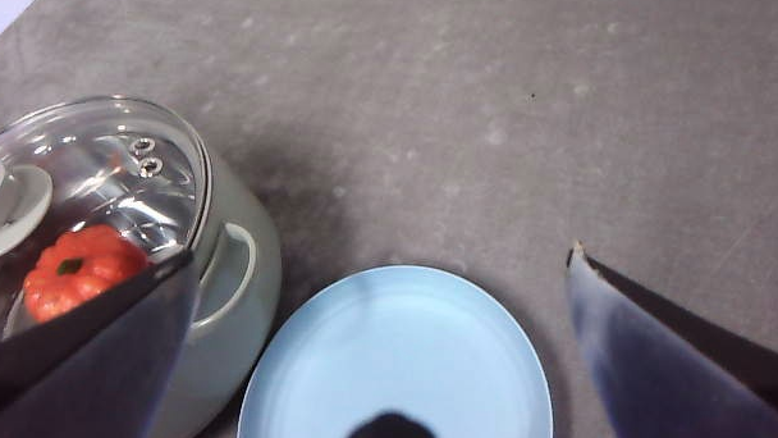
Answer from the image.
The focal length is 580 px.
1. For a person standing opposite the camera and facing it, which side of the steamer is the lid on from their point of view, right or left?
right
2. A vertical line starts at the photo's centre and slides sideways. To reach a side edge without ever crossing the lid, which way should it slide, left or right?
right
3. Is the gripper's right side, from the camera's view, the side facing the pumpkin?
no
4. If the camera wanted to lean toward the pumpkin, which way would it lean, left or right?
left
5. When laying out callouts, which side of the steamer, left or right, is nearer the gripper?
right
